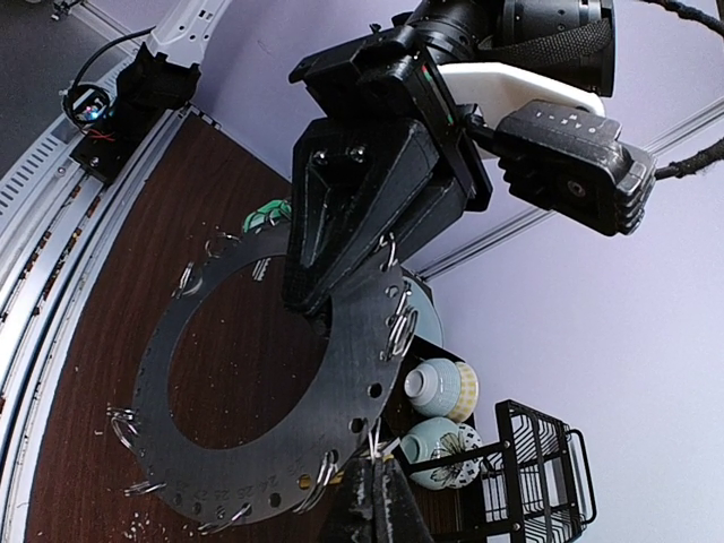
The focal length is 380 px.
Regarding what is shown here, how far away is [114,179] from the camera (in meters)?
0.395

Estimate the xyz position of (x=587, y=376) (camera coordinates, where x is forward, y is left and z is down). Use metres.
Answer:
(0.614, -0.410, 0.200)

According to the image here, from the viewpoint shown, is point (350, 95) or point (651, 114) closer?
point (350, 95)

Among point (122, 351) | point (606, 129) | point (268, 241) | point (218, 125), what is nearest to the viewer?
point (606, 129)

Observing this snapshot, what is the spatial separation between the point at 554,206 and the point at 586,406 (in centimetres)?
62.6

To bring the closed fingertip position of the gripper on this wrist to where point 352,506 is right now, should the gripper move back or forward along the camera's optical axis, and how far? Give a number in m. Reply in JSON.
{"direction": "back", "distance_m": 0.024}

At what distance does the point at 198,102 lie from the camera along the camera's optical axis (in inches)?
24.46

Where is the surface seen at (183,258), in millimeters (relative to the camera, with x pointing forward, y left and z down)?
(451, 232, -12)

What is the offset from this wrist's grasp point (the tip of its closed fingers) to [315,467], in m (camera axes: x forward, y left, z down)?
(0.013, 0.017, 0.005)

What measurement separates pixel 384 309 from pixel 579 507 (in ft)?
1.996

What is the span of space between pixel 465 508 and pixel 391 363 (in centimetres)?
66.8

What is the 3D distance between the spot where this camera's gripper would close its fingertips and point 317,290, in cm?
6.7

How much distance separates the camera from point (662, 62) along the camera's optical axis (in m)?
0.541

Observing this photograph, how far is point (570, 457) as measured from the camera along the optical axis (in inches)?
20.60

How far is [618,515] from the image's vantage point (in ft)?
1.461

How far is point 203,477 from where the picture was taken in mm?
116

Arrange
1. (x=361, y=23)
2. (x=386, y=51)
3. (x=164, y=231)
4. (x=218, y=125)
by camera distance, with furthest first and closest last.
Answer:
(x=218, y=125) > (x=361, y=23) > (x=164, y=231) > (x=386, y=51)

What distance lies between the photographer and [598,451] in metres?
0.529

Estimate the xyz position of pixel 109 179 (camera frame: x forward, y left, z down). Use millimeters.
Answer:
(386, 312, -108)

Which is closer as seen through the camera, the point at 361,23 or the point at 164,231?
the point at 164,231

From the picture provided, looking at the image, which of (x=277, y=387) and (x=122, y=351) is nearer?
(x=122, y=351)

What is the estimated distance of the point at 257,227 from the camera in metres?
0.183

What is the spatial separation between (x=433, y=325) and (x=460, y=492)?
372mm

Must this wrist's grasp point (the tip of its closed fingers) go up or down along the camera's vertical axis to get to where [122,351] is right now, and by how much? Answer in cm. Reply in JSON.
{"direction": "down", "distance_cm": 3.1}

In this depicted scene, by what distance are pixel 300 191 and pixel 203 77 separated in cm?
59.1

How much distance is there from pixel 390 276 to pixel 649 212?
0.804m

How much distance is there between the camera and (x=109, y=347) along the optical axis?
0.326 meters
